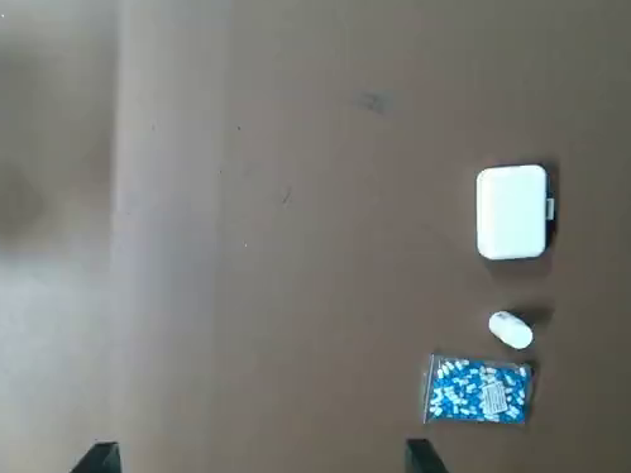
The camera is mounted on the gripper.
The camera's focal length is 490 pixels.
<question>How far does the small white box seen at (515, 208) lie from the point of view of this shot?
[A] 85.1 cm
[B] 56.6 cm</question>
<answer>B</answer>
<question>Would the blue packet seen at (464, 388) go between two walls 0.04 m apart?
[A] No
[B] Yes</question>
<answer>A</answer>
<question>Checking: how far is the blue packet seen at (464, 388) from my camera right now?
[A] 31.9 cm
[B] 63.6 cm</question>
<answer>B</answer>
